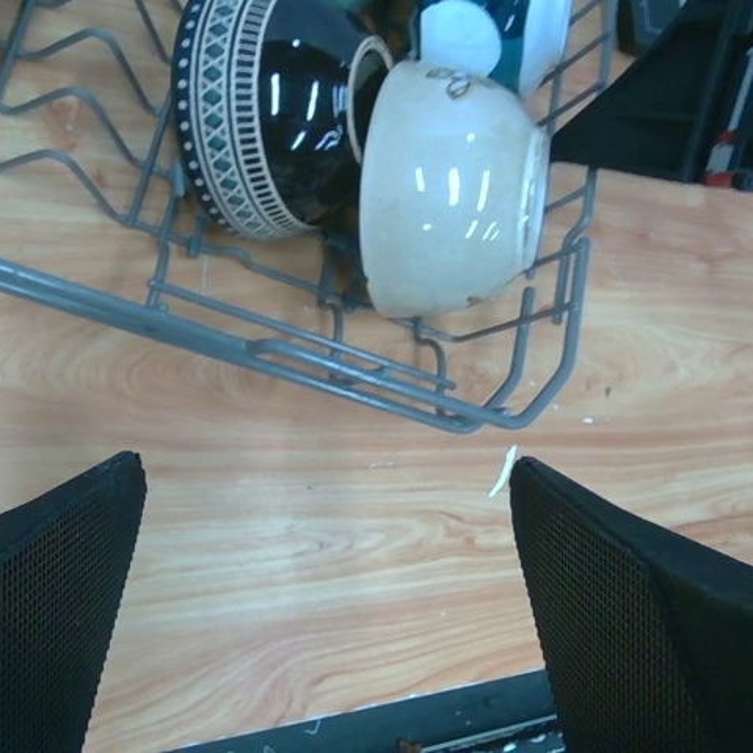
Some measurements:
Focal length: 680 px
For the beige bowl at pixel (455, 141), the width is 3.1 in.
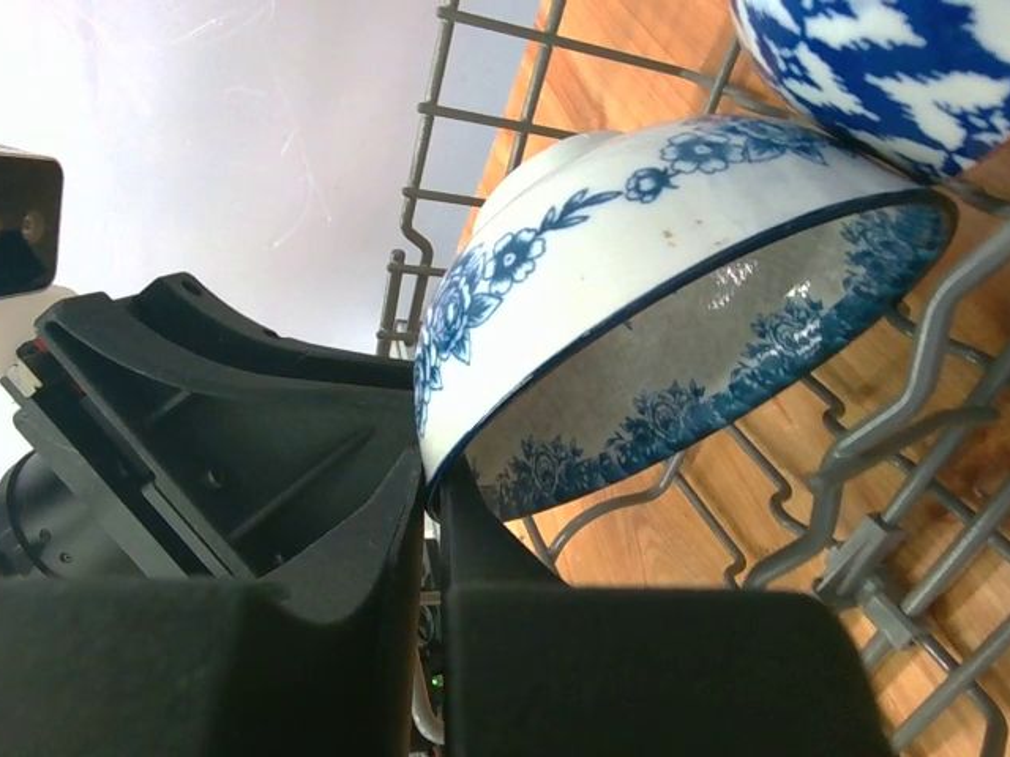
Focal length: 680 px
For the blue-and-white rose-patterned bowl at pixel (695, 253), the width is 3.3 in.
